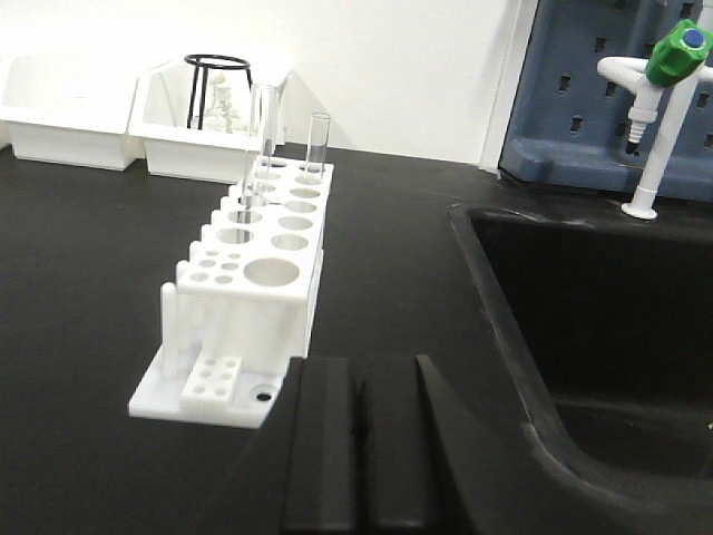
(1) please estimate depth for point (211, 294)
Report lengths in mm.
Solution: 295 mm
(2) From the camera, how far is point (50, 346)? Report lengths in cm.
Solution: 37.7 cm
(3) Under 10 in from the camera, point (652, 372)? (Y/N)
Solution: N
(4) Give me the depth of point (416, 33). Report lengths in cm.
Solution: 80.9 cm
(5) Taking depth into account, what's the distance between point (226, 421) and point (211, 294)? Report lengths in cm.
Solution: 8.7 cm
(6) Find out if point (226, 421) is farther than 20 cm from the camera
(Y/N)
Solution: Y
